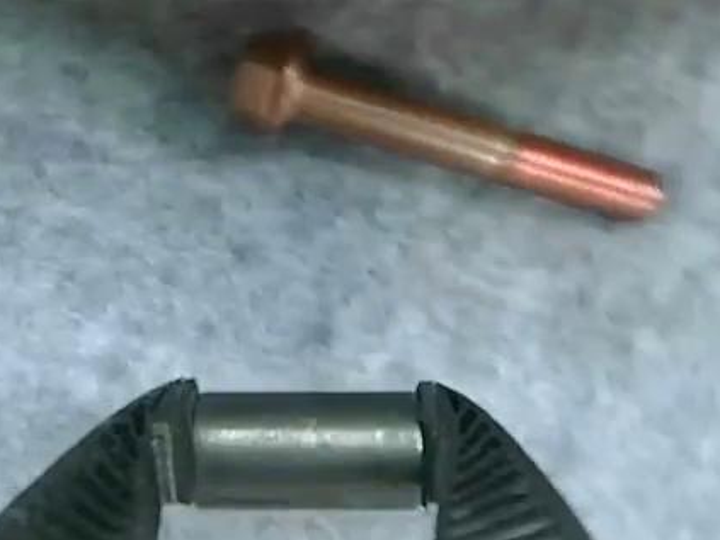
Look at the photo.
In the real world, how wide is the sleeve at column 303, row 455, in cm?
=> 1.6 cm
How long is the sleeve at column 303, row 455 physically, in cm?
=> 3.2 cm
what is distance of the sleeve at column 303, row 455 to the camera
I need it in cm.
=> 10.9 cm
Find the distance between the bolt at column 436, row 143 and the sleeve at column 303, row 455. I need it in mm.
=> 54 mm
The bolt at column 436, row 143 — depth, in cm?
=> 12.7 cm
